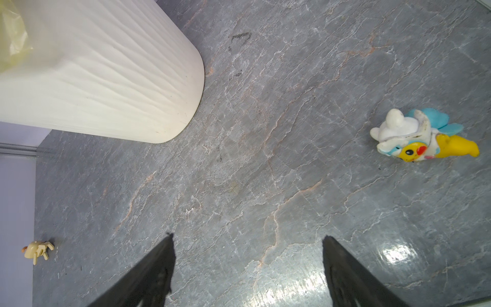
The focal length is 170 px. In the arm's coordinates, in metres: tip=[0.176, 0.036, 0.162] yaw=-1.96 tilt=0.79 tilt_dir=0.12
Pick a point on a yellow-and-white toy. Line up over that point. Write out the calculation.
Yellow-and-white toy: pixel (422, 138)
Spot straight below the gripper: (297, 210)
Error right in the picture ≈ 0.120 m
Error up in the picture ≈ 0.069 m
Picture right, in the arm's axes = (cos(yaw), sin(yaw)) = (cos(-1.96), sin(-1.96)) = (-0.379, -0.925)
Picture up, in the arm's axes = (-sin(yaw), cos(yaw)) = (0.925, -0.379)
Move = error right × picture right + error up × picture up = 0.120 × (-0.379, -0.925) + 0.069 × (0.925, -0.379) = (0.018, -0.137) m
Goal = tip + move = (0.176, 0.036) + (0.018, -0.137) = (0.194, -0.101) m
Length of the move = √(0.018² + (-0.137)²) = 0.138 m
Already lined up (within 0.02 m)? 0.138 ≥ 0.02, so no
